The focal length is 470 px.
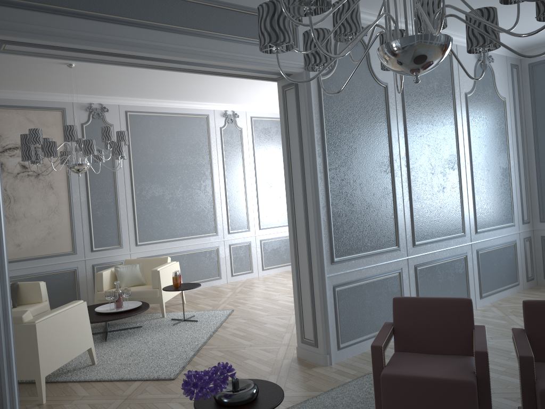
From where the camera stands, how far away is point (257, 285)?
688 centimetres

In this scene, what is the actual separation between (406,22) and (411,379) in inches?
67.0

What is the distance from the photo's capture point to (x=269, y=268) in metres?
7.70

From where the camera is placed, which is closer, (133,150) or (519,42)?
(519,42)

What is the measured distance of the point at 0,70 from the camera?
4.71 m

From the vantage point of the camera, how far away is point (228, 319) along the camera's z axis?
5082 mm

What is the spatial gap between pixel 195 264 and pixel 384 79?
408 centimetres

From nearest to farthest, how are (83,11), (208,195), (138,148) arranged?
(83,11) → (138,148) → (208,195)

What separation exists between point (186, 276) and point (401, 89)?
5519mm

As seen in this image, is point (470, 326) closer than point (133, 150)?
Yes

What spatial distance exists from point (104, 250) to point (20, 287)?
1214 mm

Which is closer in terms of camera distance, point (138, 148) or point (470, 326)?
point (470, 326)

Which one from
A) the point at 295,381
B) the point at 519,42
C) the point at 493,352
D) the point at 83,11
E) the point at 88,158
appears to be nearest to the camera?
the point at 83,11

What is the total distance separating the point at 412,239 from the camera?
417 centimetres

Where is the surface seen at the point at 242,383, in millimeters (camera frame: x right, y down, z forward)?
(-137, 867, 2185)

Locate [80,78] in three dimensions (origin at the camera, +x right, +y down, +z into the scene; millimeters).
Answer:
(-2117, -1304, 5207)

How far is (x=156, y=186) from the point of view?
21.7 feet

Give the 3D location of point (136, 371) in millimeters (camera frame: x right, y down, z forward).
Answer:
(-1057, 1360, 3667)

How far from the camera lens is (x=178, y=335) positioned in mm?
4563

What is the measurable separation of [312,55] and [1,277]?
70.7 inches

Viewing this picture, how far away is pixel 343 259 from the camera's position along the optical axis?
363 centimetres

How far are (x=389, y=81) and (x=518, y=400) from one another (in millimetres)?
2588

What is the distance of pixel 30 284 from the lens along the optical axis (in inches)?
200
